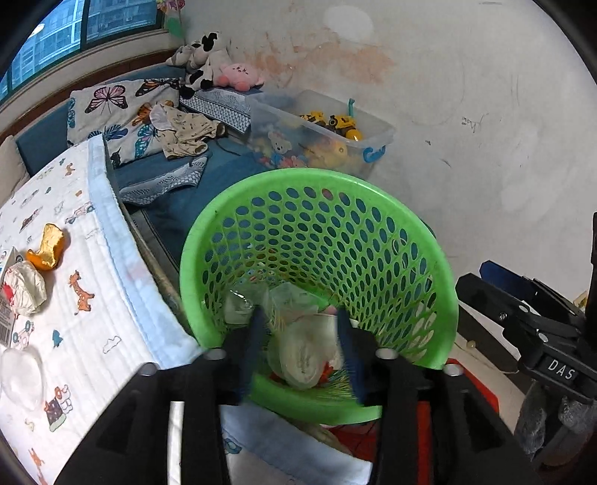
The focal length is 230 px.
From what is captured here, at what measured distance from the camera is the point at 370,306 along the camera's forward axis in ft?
1.131

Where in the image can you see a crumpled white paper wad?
(26, 287)

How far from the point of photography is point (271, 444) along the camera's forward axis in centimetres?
10.9

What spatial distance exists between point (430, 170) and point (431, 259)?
1.961ft

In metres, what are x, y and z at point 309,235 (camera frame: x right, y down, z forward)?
(0.018, -0.028, 0.347)

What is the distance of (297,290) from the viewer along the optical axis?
406 mm

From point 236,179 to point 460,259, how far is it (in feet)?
2.903

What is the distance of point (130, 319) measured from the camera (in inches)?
5.43

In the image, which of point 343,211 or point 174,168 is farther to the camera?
point 174,168

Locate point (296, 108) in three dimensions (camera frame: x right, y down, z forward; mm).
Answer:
(-6, -609, 828)

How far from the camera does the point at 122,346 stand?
4.89 inches

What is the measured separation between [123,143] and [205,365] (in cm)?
105.5

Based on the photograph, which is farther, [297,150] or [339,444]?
[297,150]

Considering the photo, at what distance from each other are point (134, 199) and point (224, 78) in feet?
2.281

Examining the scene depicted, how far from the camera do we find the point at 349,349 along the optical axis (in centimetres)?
8.6

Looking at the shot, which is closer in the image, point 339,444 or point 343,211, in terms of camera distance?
point 339,444

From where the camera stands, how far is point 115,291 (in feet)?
0.481

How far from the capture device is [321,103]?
75.2cm

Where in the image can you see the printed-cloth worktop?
(97,299)

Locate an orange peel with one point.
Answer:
[49,247]
